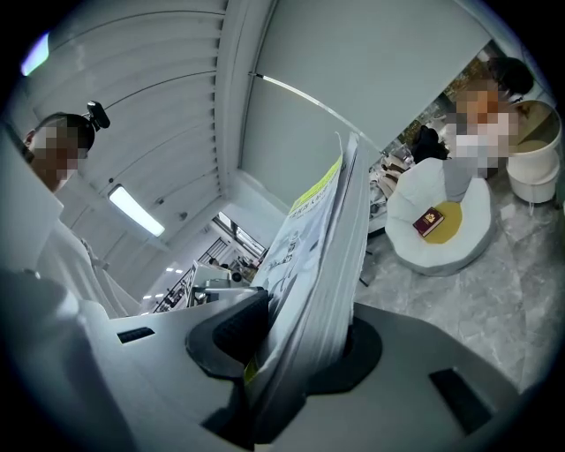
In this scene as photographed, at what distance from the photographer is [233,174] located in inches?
99.24

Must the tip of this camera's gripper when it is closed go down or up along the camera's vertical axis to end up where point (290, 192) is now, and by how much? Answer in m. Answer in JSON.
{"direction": "up", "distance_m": 0.708}

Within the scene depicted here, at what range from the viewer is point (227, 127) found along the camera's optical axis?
163.8 centimetres

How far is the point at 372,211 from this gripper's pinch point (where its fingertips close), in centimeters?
164.2

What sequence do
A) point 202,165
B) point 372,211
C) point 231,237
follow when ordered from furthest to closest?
1. point 231,237
2. point 202,165
3. point 372,211

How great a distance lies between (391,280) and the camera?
3.313ft

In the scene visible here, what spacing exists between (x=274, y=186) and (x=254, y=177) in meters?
0.483

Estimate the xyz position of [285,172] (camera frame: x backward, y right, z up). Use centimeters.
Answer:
(-203.7, 2.2, 90.7)

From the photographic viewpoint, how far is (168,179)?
5.403 ft

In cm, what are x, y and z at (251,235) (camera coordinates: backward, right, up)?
(-440.0, -110.1, -19.0)

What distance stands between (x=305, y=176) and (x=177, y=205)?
2377 millimetres

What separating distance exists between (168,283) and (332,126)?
29.387 ft

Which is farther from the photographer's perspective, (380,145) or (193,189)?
(193,189)

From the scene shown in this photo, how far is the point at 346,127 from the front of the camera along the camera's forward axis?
3.661 feet

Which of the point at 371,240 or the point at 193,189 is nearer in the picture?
the point at 371,240

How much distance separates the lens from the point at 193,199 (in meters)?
2.488

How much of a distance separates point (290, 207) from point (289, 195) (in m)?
0.274

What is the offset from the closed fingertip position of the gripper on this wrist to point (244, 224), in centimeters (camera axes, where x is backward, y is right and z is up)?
(-398.2, -124.3, 20.7)

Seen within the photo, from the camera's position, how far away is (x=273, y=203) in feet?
8.304

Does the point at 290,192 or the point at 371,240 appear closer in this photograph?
the point at 371,240

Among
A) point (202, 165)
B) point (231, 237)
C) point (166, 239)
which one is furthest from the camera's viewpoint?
point (231, 237)

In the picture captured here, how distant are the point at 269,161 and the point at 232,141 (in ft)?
2.433

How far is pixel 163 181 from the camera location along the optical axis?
1.592 m

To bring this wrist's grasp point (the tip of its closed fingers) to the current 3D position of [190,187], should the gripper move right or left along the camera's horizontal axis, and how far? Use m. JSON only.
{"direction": "left", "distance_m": 1.772}

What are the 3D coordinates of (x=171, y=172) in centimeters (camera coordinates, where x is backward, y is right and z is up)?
(-163.1, -174.2, 88.5)

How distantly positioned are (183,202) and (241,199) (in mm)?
1275

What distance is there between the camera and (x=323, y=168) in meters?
1.624
